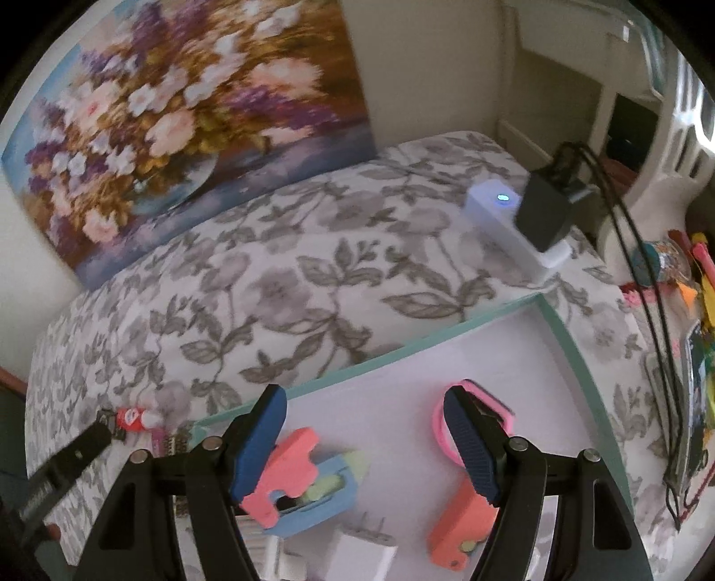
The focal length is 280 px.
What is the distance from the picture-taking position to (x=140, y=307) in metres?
0.283

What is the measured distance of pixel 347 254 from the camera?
256 mm

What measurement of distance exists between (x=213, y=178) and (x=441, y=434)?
0.379 meters

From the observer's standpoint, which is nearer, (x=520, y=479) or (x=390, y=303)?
(x=520, y=479)

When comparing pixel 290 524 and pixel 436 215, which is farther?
pixel 436 215

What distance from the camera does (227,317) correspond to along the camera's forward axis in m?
0.247

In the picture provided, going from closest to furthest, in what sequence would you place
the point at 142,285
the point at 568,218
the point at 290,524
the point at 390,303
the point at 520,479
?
the point at 520,479, the point at 290,524, the point at 568,218, the point at 390,303, the point at 142,285

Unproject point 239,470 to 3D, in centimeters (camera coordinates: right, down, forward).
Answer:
(-3.5, 4.4, 6.2)

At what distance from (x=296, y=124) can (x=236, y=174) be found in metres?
0.102

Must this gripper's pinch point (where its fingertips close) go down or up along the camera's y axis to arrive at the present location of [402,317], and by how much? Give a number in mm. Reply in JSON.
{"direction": "up", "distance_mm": 34}

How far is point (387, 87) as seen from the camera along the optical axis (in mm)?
293

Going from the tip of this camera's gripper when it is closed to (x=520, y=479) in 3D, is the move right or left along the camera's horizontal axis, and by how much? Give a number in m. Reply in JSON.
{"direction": "right", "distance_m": 0.040}

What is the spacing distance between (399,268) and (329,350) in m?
0.094

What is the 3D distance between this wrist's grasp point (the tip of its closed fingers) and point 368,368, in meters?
0.052

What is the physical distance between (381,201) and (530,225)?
160mm

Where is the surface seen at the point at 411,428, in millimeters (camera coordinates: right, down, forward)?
(34, 78, 176)

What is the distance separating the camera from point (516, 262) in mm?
222

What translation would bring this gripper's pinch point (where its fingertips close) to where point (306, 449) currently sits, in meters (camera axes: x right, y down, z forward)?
(-0.036, 0.047, 0.023)

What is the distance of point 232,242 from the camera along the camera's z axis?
0.296m

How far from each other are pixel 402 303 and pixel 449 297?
4.0 centimetres

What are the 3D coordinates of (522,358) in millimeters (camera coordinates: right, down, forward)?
(122, 33, 183)

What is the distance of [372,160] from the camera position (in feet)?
1.074

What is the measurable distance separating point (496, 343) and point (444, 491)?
115 millimetres

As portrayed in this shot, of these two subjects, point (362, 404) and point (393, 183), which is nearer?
point (362, 404)

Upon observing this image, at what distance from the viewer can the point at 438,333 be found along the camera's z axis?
0.175 meters

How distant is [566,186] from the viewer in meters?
0.140

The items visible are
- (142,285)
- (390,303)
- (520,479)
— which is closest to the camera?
(520,479)
